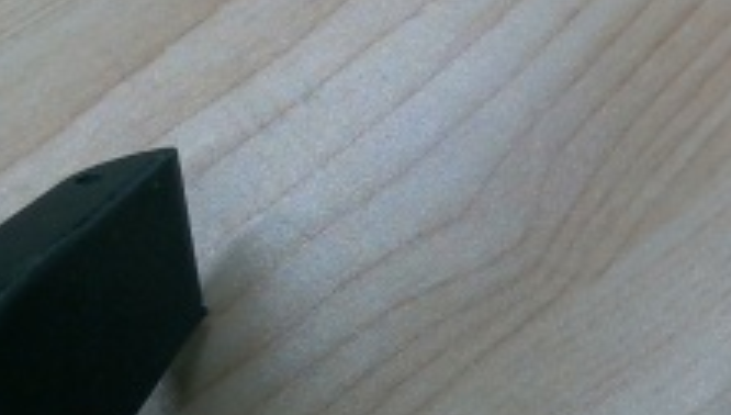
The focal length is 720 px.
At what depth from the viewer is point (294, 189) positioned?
10.7 cm

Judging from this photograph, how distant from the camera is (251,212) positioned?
10.7 cm

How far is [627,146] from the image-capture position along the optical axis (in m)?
0.101

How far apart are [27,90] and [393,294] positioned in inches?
2.64

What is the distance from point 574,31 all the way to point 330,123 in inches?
1.62

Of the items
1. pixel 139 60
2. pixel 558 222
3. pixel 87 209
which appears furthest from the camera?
pixel 139 60

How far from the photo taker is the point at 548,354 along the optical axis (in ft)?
0.304

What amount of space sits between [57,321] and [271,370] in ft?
0.113

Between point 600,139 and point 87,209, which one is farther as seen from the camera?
point 600,139

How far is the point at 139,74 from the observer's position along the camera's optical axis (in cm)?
11.8

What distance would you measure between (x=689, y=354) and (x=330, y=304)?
4.8 centimetres

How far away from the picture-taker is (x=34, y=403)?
0.068 meters

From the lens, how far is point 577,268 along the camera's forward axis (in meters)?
0.096

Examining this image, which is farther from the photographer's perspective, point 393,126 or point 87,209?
point 393,126

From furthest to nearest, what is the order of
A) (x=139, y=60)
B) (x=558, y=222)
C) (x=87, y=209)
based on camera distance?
(x=139, y=60) → (x=558, y=222) → (x=87, y=209)

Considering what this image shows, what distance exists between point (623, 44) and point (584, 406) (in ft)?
0.182

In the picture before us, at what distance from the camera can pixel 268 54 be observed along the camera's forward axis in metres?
0.116

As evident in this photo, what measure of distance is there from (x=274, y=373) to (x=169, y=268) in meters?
0.022

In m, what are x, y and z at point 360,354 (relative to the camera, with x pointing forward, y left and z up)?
(0.097, 0.000, -0.019)

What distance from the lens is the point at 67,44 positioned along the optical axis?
0.401ft

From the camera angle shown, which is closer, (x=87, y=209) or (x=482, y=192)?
(x=87, y=209)

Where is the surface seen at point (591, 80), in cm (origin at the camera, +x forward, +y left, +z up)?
(10.6, -3.5, 2.0)

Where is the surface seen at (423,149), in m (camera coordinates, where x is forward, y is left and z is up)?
(0.106, -0.009, 0.009)
